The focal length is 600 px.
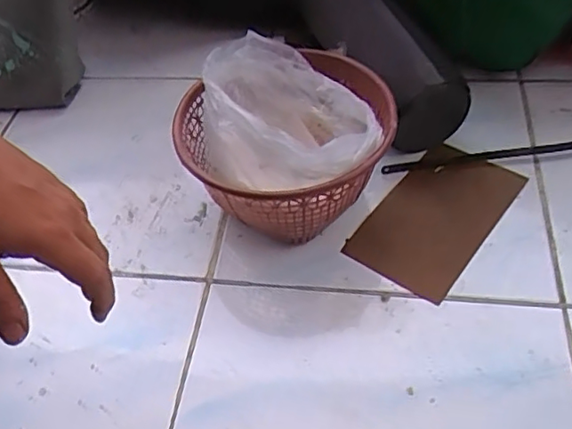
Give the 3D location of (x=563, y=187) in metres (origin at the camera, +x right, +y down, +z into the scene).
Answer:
(0.284, -0.028, 0.628)

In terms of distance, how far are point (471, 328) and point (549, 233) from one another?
14.6 centimetres

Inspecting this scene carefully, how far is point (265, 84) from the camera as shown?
602 millimetres

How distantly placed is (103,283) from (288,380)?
193 millimetres

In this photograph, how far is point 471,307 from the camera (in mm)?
522

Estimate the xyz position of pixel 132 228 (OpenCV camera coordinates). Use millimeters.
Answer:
(-156, 14, 605)

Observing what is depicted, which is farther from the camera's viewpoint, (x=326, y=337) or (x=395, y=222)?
(x=395, y=222)

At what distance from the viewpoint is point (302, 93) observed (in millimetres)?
592

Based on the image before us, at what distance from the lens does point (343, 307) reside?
0.527m

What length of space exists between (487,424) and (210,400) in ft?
0.689

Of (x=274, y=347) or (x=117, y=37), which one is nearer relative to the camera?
(x=274, y=347)

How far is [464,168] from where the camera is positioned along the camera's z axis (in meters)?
0.636

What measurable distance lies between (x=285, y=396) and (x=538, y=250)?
273 mm

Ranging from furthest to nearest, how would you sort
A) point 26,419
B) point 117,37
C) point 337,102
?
point 117,37
point 337,102
point 26,419

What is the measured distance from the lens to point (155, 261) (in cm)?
56.9

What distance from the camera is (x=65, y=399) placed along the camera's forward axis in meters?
0.483

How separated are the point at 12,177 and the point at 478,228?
0.423 meters

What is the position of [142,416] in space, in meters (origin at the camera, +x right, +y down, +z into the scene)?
(-0.112, 0.159, 0.466)

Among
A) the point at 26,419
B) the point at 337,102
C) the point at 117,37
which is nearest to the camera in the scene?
the point at 26,419

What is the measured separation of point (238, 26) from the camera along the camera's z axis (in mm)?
831

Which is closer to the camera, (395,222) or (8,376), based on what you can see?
(8,376)

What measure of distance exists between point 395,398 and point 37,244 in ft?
0.958

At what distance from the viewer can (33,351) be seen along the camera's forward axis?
0.517 meters
